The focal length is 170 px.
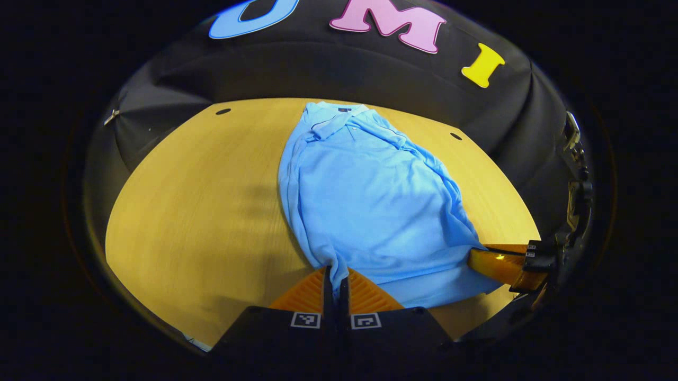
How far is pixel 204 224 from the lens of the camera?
6.49 inches

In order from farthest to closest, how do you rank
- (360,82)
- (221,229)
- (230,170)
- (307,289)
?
(360,82), (230,170), (221,229), (307,289)

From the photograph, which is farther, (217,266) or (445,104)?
(445,104)

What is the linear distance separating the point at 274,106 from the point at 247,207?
0.41 meters

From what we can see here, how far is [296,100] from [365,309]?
0.61 metres

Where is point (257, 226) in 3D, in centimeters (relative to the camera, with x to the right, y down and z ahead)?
(-10.0, 4.3, 18.1)

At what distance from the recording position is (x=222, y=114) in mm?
372

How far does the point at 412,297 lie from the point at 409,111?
665mm

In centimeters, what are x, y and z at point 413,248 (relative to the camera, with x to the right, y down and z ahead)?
(8.3, 7.3, 17.9)

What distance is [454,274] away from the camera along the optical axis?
0.493 ft

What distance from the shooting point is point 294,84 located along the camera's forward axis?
0.44 m

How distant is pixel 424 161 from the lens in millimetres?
320

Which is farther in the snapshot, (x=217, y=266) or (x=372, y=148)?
(x=372, y=148)

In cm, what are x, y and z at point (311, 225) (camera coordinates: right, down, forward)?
(-3.3, 3.7, 17.8)

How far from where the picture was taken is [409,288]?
139 millimetres

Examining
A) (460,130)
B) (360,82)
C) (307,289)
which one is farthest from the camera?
(460,130)

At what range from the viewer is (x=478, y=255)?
0.15 metres

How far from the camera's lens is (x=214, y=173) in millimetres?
223

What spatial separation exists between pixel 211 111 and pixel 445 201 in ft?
2.38

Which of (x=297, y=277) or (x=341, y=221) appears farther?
(x=341, y=221)

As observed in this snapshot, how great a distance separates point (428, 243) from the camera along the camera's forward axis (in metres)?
0.19

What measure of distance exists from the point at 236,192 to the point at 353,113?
365 mm

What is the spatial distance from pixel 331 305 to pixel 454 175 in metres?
0.37
